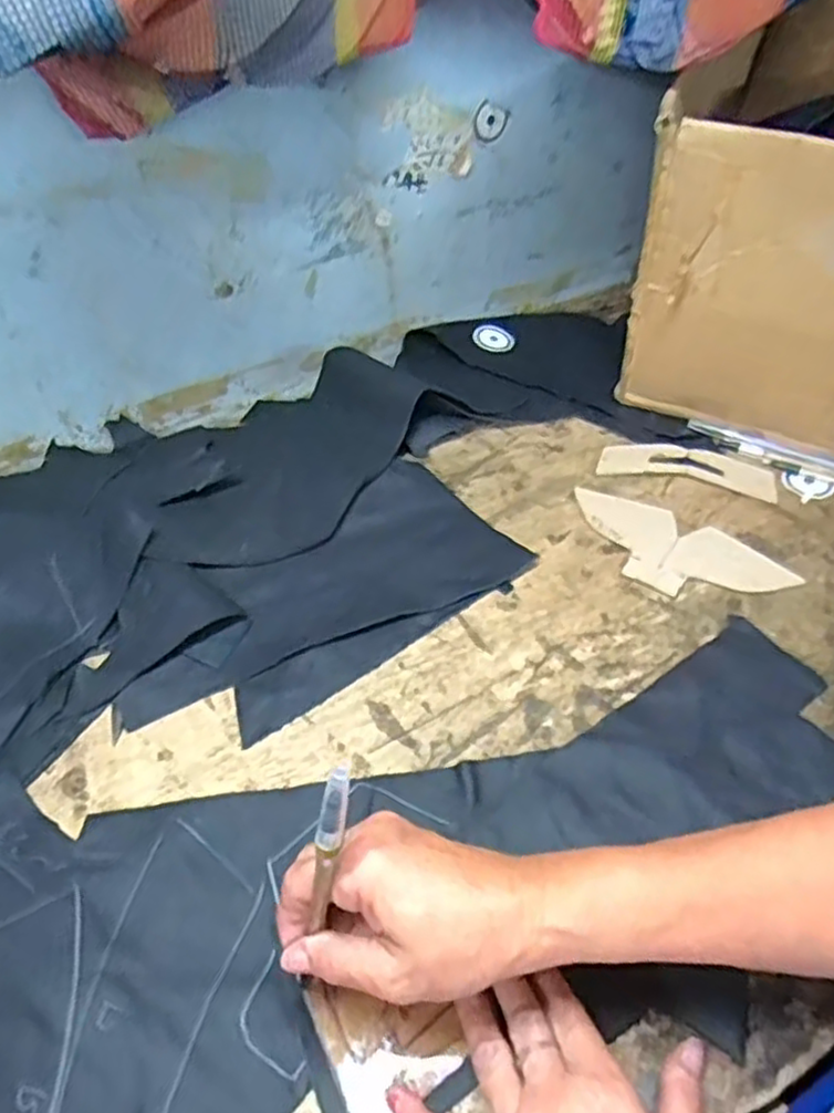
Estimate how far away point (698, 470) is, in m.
0.627
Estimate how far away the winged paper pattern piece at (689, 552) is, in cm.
56.3
